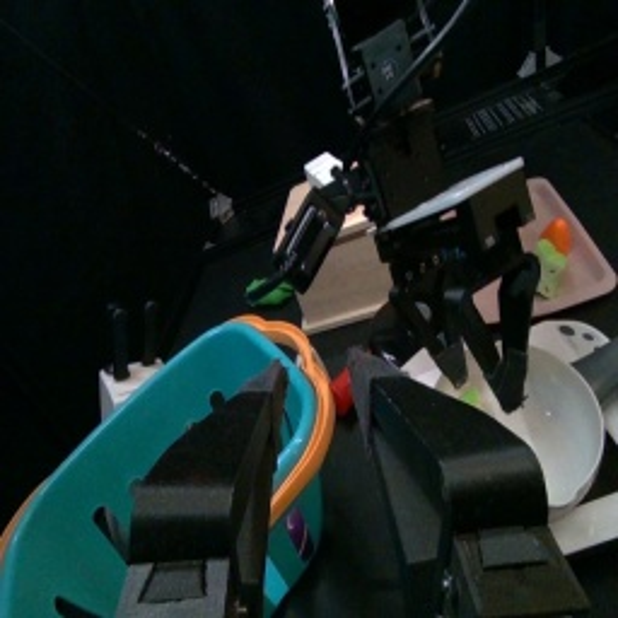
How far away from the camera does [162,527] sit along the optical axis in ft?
0.226

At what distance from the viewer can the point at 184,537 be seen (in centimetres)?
6.9

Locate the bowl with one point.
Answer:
[561,418]

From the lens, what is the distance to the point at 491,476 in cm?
7.2

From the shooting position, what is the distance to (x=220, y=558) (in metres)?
0.069

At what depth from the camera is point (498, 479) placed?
7.1 centimetres
